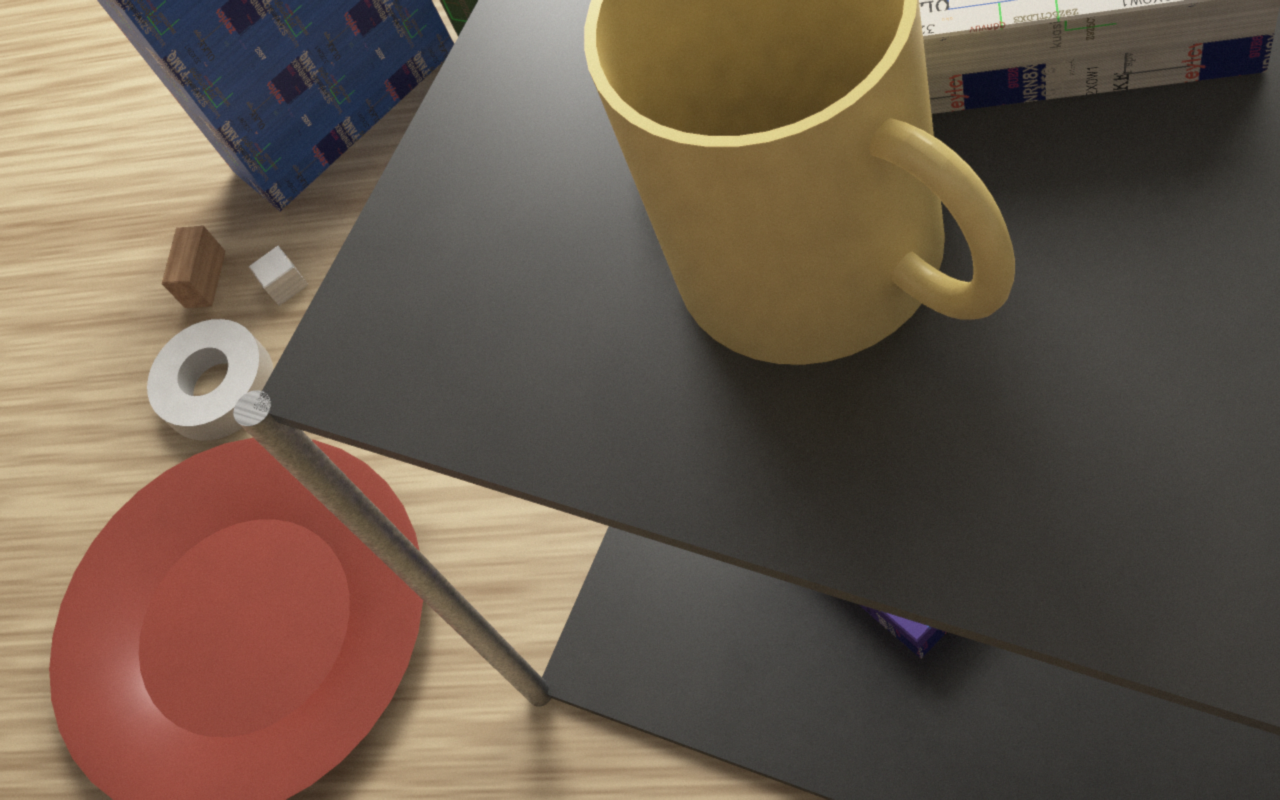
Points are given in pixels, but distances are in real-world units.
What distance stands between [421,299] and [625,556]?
1.003 feet

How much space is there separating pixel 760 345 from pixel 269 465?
1.531 feet

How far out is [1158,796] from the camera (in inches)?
25.18

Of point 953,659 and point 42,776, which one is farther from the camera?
point 42,776

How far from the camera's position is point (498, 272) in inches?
18.57

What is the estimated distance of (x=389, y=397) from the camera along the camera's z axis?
1.507 ft

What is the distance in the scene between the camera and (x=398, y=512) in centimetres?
78.6

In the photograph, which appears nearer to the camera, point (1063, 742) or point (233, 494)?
point (1063, 742)

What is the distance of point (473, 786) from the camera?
722 millimetres

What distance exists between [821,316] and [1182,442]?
10.1cm

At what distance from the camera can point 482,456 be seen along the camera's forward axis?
44.1cm

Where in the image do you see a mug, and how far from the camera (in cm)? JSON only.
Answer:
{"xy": [805, 193], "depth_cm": 35.9}

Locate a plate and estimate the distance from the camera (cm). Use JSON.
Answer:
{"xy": [229, 633], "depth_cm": 78.9}

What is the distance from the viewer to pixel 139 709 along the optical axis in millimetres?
778

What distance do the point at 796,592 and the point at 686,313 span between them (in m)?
0.305

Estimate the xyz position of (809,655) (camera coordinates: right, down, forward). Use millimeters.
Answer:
(80, 121, 705)

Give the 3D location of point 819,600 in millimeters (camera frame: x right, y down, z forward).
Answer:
(87, 97, 717)

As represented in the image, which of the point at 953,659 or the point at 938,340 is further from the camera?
the point at 953,659

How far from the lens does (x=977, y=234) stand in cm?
35.0
